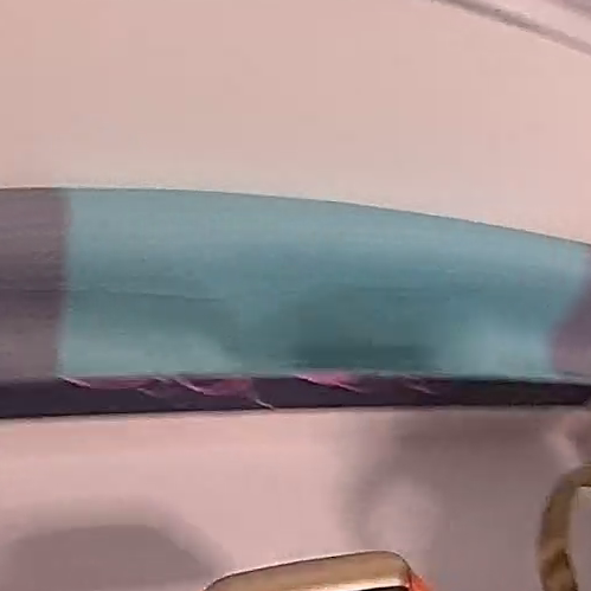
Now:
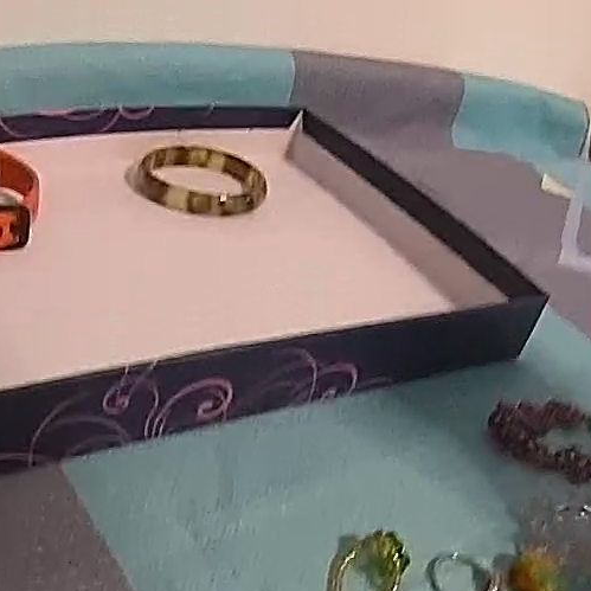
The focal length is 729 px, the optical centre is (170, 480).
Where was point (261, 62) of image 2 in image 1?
[552, 262]
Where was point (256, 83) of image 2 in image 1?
[539, 289]
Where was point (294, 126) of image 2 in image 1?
out of view
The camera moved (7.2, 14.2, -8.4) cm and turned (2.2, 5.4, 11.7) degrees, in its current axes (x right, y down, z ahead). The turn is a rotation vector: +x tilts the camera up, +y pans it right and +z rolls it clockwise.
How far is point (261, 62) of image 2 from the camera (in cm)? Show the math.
Same point in image 1: (552, 262)
Lens distortion: too large to triangulate
Estimated depth ≈ 40.6 cm
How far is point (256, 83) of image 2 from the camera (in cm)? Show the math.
Same point in image 1: (539, 289)
Lens distortion: too large to triangulate
Estimated depth ≈ 41.2 cm
